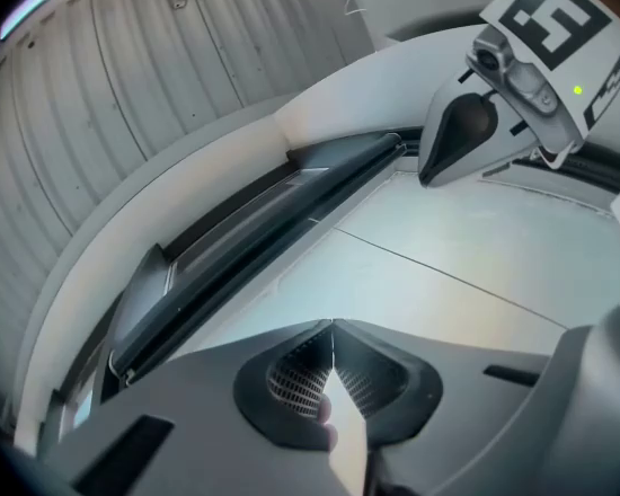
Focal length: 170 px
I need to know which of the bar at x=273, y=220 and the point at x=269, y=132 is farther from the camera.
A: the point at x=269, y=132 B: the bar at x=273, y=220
A
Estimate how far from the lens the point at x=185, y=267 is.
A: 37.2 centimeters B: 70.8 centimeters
B
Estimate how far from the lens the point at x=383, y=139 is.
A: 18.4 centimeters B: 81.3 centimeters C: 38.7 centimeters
C
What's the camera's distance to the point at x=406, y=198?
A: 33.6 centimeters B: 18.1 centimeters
A
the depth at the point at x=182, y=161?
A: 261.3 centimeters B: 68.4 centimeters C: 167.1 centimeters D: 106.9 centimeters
B
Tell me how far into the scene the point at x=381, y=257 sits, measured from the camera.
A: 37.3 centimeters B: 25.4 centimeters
B
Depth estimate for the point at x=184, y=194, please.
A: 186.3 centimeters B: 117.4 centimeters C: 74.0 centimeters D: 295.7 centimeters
C
